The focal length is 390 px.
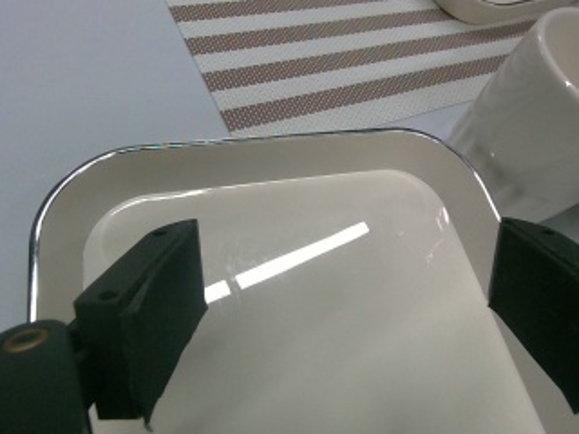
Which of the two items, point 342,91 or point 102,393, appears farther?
point 342,91

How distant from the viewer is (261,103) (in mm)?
177

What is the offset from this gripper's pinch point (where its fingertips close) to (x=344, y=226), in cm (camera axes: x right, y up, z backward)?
(0.6, 0.4, -4.0)

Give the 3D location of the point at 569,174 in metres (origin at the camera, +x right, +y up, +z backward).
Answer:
(0.099, 0.015, -0.133)

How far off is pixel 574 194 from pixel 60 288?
0.176m

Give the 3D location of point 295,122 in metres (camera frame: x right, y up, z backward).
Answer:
(0.003, 0.043, -0.176)

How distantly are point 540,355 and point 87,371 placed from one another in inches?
3.30

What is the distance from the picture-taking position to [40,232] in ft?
0.352

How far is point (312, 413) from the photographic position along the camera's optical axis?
0.123 meters

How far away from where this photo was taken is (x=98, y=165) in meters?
0.121

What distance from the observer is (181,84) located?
0.569 feet

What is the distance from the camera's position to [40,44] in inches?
6.63

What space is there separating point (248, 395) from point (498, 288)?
80 millimetres

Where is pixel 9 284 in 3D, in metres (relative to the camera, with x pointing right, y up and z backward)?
(-0.086, -0.021, -0.125)

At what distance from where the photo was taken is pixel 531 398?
135 mm

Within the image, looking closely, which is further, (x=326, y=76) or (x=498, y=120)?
(x=326, y=76)

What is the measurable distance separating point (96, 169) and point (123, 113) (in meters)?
0.049

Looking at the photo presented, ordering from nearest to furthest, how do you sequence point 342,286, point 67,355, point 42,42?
1. point 67,355
2. point 342,286
3. point 42,42

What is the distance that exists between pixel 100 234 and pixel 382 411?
0.358ft

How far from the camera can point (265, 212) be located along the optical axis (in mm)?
149

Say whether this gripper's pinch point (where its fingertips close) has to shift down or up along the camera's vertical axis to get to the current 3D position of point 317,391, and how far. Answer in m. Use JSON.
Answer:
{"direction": "down", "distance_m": 0.049}

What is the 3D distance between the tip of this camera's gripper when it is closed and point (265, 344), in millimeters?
45

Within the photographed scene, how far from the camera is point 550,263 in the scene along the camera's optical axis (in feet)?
0.238

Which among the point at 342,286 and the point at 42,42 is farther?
the point at 42,42

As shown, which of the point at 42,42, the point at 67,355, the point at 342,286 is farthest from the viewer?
the point at 42,42

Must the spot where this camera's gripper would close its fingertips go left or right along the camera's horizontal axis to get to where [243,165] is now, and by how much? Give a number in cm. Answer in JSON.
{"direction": "left", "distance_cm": 3.2}

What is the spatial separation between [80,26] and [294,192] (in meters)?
0.122
